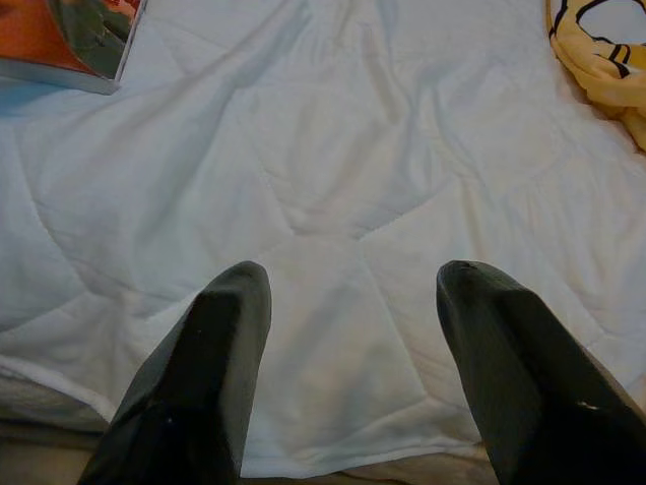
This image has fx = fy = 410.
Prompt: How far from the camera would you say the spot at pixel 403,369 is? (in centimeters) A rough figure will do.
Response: Approximately 21 centimeters

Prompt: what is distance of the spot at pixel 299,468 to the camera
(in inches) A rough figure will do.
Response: Approximately 8 inches

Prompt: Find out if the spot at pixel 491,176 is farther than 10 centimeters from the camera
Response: Yes

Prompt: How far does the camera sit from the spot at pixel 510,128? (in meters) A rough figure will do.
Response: Approximately 0.28 meters

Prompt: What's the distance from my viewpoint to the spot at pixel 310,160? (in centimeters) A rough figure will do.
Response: Approximately 22 centimeters

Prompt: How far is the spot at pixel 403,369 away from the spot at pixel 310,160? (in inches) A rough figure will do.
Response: Approximately 5 inches

